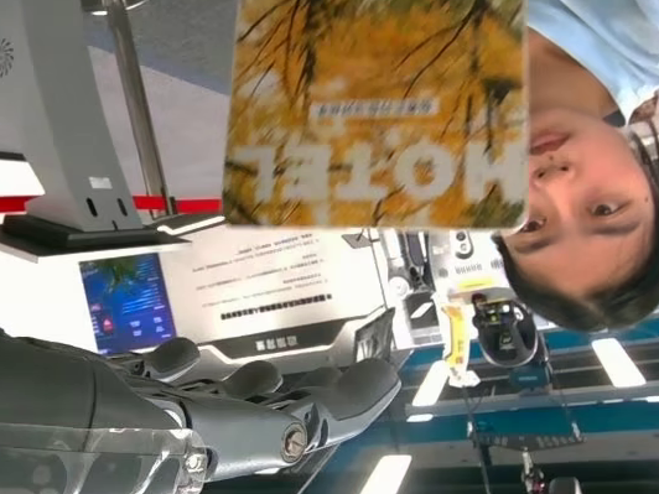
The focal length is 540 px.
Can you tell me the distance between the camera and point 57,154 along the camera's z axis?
117.0 centimetres

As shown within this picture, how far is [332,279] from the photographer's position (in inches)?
228.48

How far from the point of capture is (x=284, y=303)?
585.0 centimetres

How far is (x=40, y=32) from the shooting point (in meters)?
1.224

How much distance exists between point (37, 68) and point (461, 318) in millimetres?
1510

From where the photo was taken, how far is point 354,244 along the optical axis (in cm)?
582.0

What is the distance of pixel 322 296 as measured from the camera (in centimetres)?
579.3

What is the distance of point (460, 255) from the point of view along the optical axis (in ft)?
6.068

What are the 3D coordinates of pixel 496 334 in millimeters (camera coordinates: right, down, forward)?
(576, 310, 1961)

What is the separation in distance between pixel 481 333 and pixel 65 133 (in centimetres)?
151.3

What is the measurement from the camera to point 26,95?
1194 mm

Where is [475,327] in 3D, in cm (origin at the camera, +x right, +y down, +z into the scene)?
(50.7, 28.6, 197.1)

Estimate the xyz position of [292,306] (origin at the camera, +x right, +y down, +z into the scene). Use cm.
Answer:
(-41.3, 65.0, 583.3)

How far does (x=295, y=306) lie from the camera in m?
5.828
